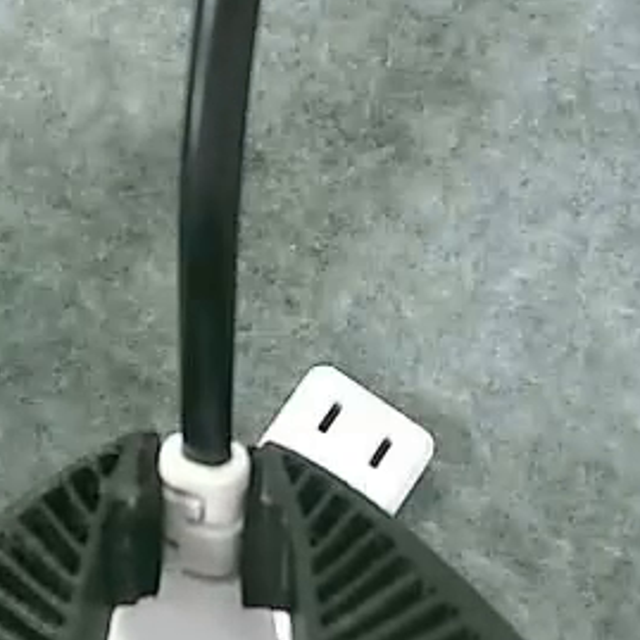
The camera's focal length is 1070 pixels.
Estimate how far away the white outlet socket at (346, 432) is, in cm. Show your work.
True size ≈ 3.0 cm
Edge pixels: (288, 399), (420, 474)
Size in the image = sqrt((420 - 288)^2 + (474 - 399)^2) = 152 px
Depth = focal length * true size / size in the image = 1070 * 3.0 / 152 = 21.1 cm
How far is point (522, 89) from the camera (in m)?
0.250
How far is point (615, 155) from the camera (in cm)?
24.6
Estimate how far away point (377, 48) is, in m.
0.253
